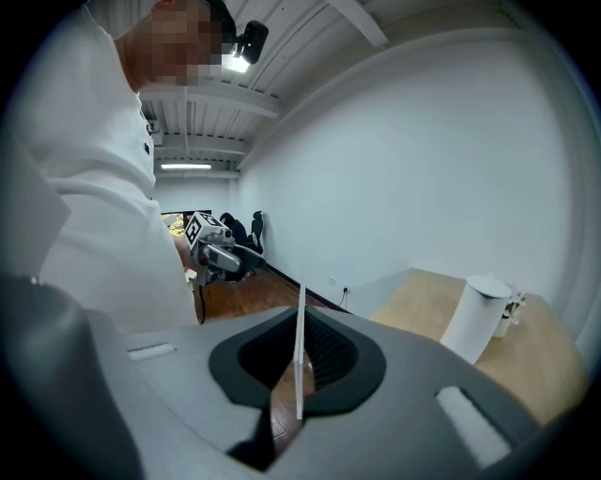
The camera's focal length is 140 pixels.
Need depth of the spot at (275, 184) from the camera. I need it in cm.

Somewhere near 232.6 cm.

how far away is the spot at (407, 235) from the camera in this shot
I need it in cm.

Depth: 90.2 cm.

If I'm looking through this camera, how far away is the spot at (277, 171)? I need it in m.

Depth: 2.247 m.

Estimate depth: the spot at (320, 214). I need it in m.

About 1.584 m from the camera.

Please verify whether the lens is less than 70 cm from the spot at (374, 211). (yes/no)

no

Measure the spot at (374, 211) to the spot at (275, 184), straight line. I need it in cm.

Close to 176.8 cm.

